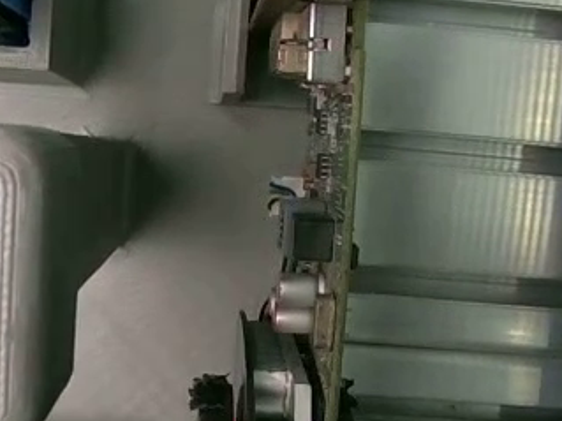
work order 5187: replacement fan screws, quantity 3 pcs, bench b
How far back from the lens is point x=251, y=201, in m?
around 0.199 m
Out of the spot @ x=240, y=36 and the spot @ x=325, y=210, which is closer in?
the spot @ x=325, y=210
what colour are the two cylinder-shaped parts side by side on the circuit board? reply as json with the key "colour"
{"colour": "silver"}
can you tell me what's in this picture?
a green circuit board seen edge-on with connectors and other components sticking out of it, between a grey surface and some ridged metal profiles.
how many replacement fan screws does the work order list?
the work order lists 3 pcs.
